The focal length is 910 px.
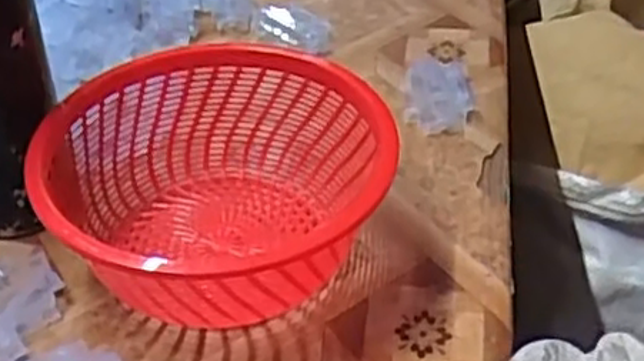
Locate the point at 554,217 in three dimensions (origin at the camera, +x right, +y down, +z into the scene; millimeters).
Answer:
(186, 30, 760)

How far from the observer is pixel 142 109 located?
1.731 ft

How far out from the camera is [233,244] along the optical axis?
1.679ft

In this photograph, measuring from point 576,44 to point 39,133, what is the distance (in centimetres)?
47.6

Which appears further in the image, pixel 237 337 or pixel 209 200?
pixel 209 200

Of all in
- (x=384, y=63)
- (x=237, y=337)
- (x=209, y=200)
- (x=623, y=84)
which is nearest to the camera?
(x=237, y=337)

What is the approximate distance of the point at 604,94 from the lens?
0.753 metres

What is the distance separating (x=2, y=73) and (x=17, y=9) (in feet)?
0.113

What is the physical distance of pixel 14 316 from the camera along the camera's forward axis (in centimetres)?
45.6

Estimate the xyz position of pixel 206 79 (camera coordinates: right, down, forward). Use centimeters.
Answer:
(-6.9, -6.0, 53.4)

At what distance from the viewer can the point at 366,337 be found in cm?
46.1

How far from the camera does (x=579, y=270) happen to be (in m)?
0.768

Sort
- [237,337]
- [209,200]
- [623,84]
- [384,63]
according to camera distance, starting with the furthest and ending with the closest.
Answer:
[623,84] → [384,63] → [209,200] → [237,337]

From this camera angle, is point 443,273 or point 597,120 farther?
point 597,120

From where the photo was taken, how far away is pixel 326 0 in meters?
0.719

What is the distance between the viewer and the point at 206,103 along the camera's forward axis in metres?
0.542

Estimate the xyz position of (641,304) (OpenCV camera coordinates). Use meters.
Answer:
(0.251, 0.098, 0.753)

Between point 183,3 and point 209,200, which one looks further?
point 183,3

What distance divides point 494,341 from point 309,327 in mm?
91

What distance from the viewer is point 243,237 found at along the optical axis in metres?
0.515

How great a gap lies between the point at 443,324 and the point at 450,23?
0.953 ft

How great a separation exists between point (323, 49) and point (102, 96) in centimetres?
21.8

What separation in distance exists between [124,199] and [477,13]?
0.320 m
